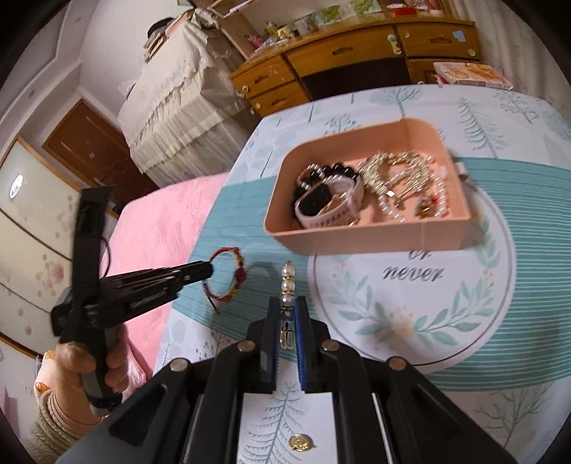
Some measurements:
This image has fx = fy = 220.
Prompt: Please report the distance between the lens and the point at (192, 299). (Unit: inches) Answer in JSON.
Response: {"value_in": 11.4}

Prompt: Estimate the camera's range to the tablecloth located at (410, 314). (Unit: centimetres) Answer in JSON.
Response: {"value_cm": 14.7}

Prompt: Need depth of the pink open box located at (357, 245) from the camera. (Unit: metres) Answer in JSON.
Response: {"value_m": 0.180}

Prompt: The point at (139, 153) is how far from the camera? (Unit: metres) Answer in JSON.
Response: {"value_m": 1.599}

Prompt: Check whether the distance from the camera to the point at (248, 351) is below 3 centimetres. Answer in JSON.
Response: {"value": false}

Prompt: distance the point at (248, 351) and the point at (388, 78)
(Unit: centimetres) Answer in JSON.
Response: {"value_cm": 114.9}

